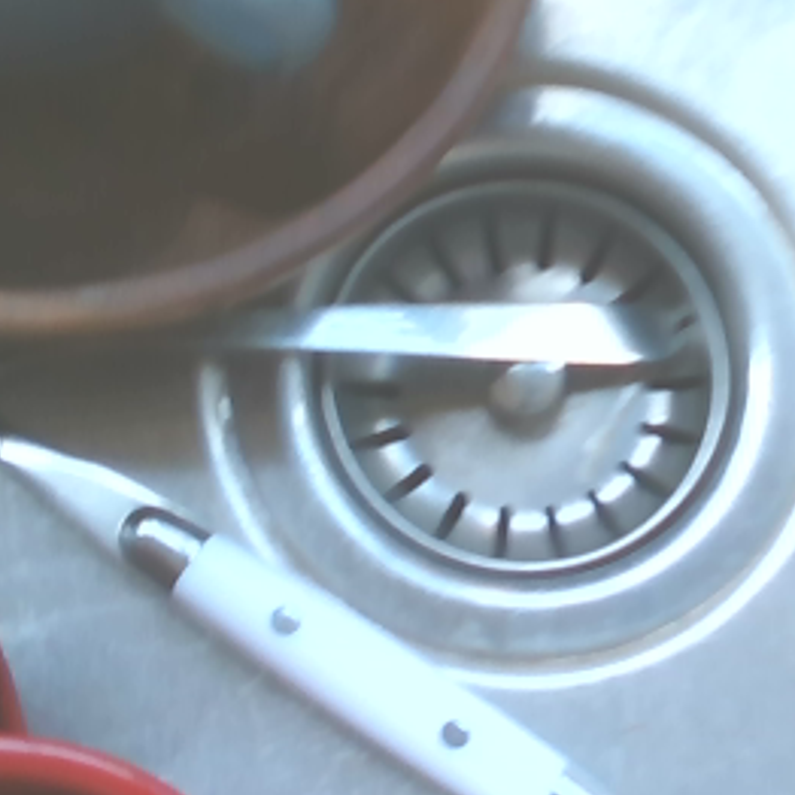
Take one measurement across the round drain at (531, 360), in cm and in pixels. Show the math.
Real size: about 7.6 cm
Opposite edges: (481, 567), (573, 187)
Apparent size = sqrt((573 - 481)^2 + (567 - 187)^2) = 391 px
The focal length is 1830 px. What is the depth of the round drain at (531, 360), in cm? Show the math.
Depth = focal length * real size / apparent size = 1830 * 7.6 / 391 = 35.6 cm
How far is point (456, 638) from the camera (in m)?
0.331
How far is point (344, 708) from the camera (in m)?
0.315
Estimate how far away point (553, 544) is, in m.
0.344
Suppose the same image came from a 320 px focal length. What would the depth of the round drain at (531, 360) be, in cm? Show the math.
Depth = focal length * real size / apparent size = 320 * 7.6 / 391 = 6.2 cm
